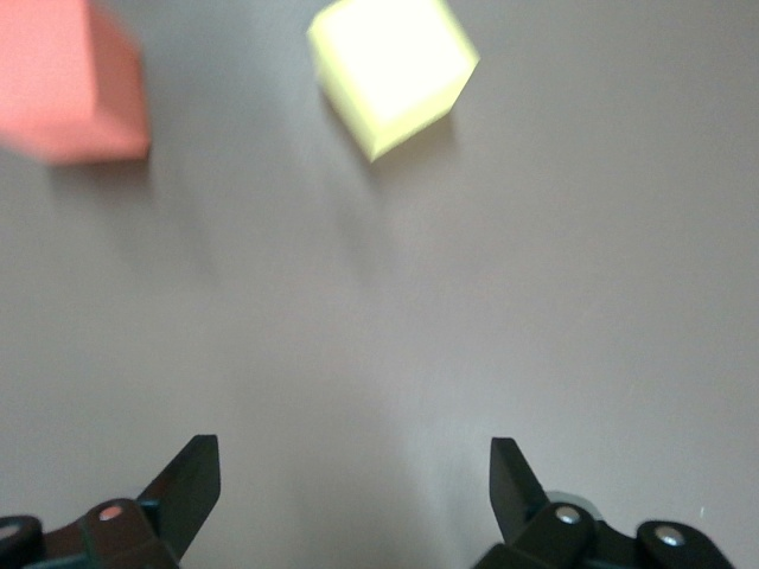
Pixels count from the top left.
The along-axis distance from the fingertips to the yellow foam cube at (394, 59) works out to 7.8cm.
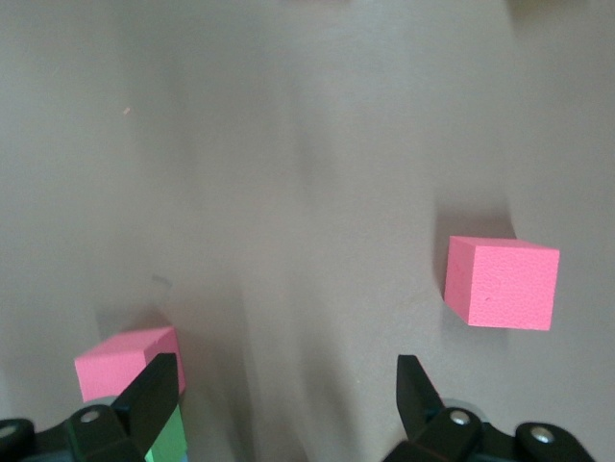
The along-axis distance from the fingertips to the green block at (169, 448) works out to 15.0cm.
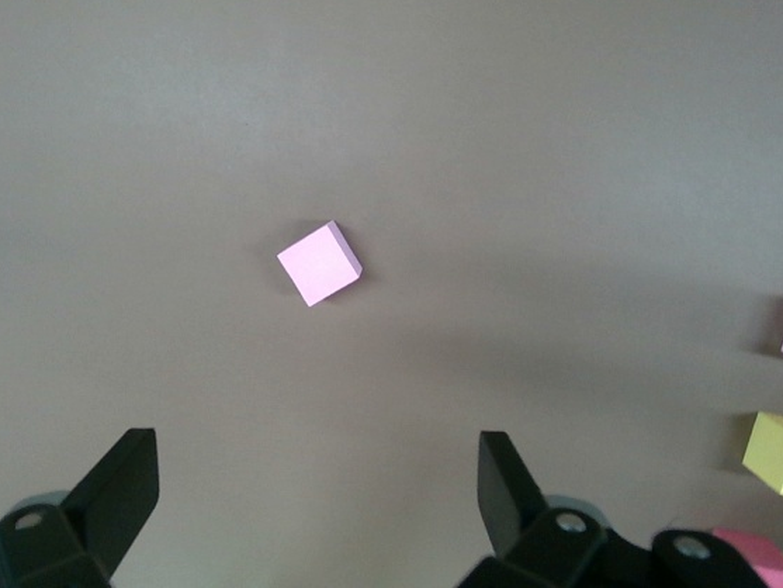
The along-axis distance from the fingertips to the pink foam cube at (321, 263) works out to 38.2cm.
